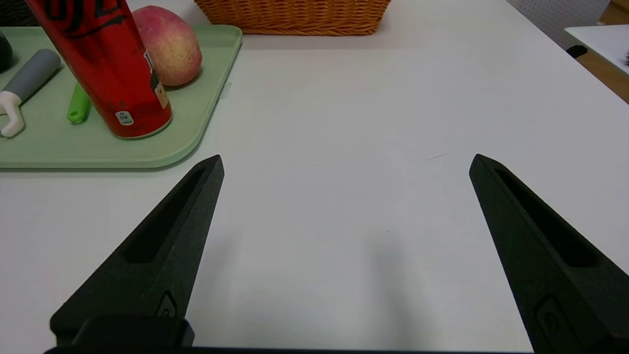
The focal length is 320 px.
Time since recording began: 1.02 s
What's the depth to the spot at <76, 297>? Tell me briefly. 6.8 centimeters.
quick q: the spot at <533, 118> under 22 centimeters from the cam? nope
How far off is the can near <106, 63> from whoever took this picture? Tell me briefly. The camera is 22.9 centimeters from the can near <106, 63>.
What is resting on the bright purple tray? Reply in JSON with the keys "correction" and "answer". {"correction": "The tray is pale green, not bright purple.", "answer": "A red can, a peach-like fruit and some handled items are on it."}
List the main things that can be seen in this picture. Tray, red can, fruit, handled items, wicker basket, table, gripper fingers
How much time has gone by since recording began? 1.02 s
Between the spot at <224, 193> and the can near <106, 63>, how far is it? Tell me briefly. ~12.4 centimeters
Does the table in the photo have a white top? Yes, the tabletop is white.
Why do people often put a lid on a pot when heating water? A lid keeps the heat in, so the water boils sooner.
